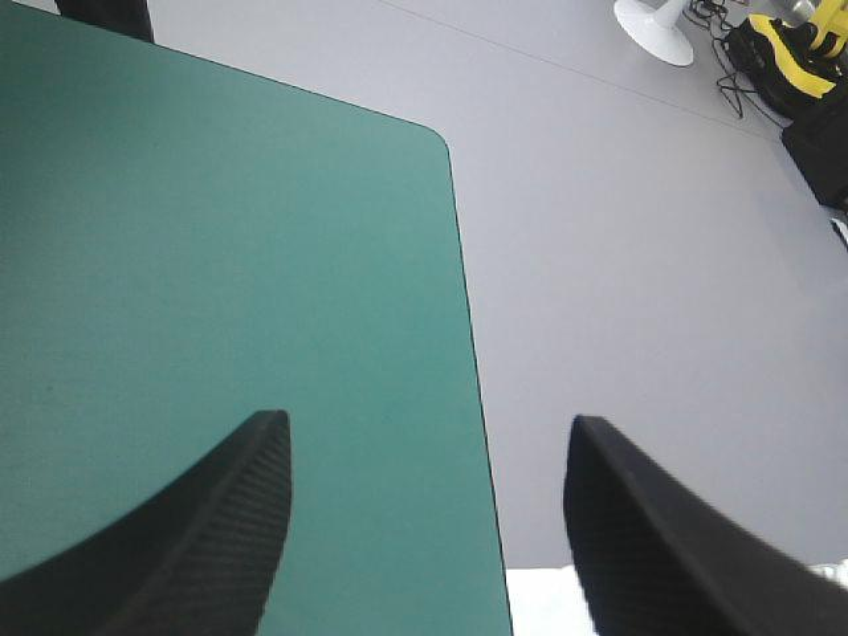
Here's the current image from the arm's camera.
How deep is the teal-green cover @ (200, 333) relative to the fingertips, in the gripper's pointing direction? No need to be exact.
36 cm

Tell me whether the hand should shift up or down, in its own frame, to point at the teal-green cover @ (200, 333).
down

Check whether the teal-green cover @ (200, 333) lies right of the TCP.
nope

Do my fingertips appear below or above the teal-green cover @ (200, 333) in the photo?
below

